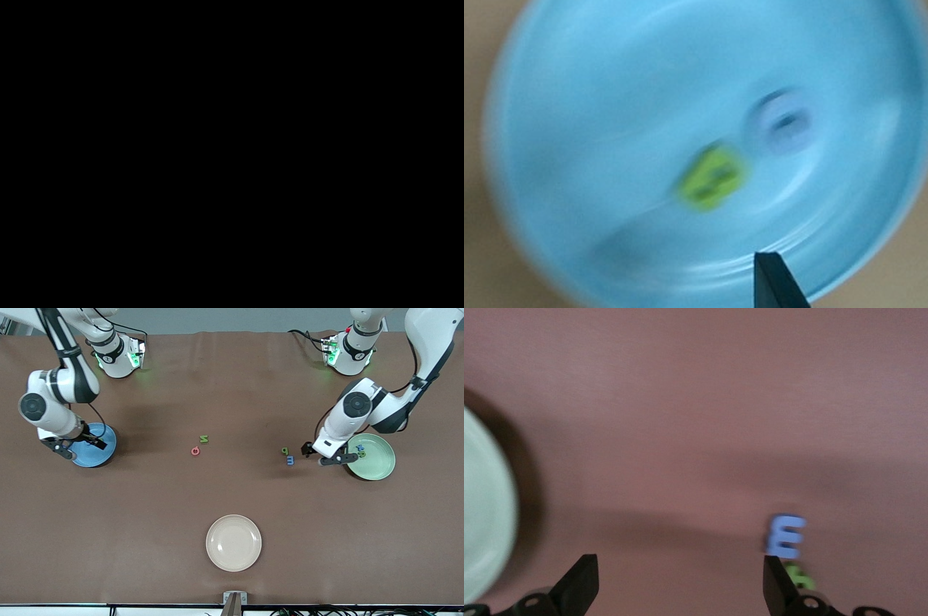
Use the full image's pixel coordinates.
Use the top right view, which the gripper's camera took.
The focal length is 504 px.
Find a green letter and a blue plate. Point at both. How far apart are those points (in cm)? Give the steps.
Green letter: at (712, 177), depth ≈ 23.7 cm
Blue plate: at (650, 26), depth ≈ 22.3 cm
Offset across the image ≈ 7.6 cm
Depth offset = 23.7 − 22.3 = 1.4 cm
Total distance = √(offset across the image² + depth offset²) = √(7.6² + 1.4²) = 7.7 cm
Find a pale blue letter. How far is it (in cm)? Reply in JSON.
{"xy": [787, 126], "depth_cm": 24.1}
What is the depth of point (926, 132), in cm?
23.1
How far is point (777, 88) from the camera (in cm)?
23.8
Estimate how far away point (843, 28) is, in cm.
23.1
